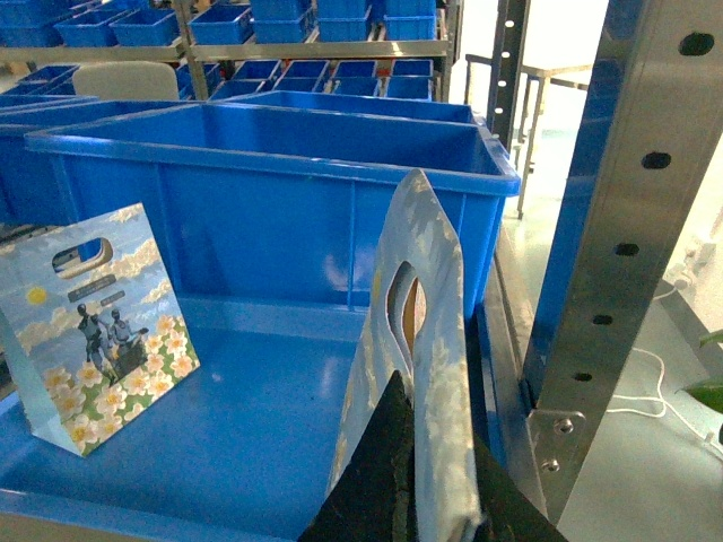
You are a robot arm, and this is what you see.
> checking depth order, the spot at x=668, y=435 or the shallow tray at x=259, y=429 nearer the camera?
The shallow tray at x=259, y=429
> The deep bin at x=259, y=203 is further than the flower gift bag at x=96, y=328 by how much? In m, please.
0.096 metres
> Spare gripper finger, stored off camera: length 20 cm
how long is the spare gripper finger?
20 cm
> how far is the spot at x=668, y=435 from the shallow tray at x=259, y=429 in real life
In m, please.
1.278 metres
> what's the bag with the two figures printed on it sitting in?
a blue bin
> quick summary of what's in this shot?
A pale bag with a cut-out handle is close to the camera at the dark gripper, with a flower-print bag at the left, blue bins behind and a perforated metal post on the right.
